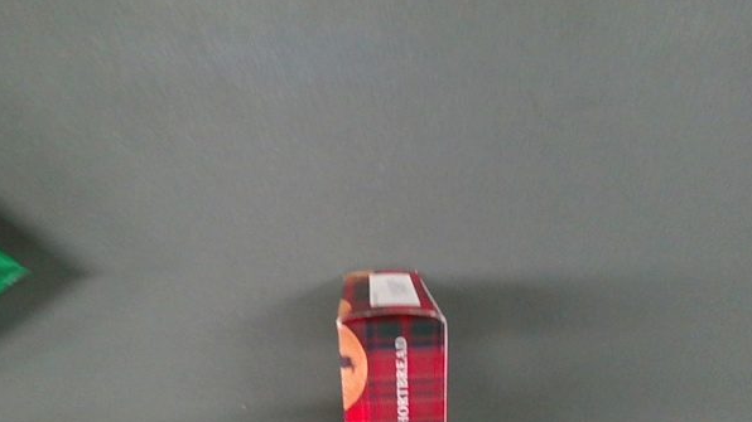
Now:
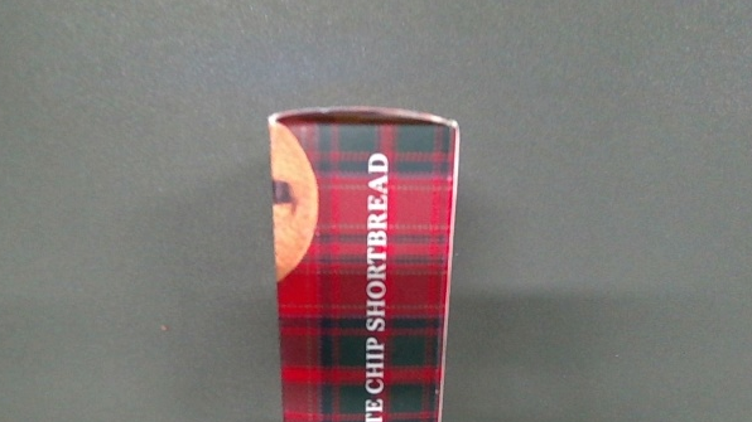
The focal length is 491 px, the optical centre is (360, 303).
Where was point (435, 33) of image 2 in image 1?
[430, 202]
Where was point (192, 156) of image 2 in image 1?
[263, 292]
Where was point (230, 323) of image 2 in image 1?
[293, 402]
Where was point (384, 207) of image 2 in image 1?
[405, 365]
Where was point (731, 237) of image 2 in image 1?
[652, 322]
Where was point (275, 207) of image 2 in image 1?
[342, 369]
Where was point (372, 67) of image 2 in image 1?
[387, 226]
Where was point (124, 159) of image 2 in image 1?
[215, 296]
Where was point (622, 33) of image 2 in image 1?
[561, 193]
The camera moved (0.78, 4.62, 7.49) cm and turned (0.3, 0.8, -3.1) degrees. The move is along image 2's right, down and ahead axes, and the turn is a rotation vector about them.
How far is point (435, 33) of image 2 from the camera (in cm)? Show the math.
In image 1: (430, 202)
Lens distortion: small
With the camera's turn undone = (430, 202) rotated by (-0.3, -0.8, 3.1) degrees = (428, 209)
Disparity in y = 209 − 33 = 176 px
Pixels from centre = 209 − 303 = -94 px
Depth = (focal length × move down − pixels from centre × move ahead) ÷ disparity = (491 × 4.62 − (-94) × 7.49) ÷ 176 = (2268.42 − (-704.06)) ÷ 176 = 2972.48 ÷ 176 = 16.9 cm
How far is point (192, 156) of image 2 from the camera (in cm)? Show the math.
In image 1: (263, 292)
Lens distortion: small
With the camera's turn undone = (263, 292) rotated by (-0.3, -0.8, 3.1) degrees = (257, 289)
Disparity in y = 289 − 156 = 133 px
Pixels from centre = 289 − 303 = -14 px
Depth = (focal length × move down − pixels from centre × move ahead) ÷ disparity = (491 × 4.62 − (-14) × 7.49) ÷ 133 = (2268.42 − (-104.86)) ÷ 133 = 2373.28 ÷ 133 = 17.8 cm
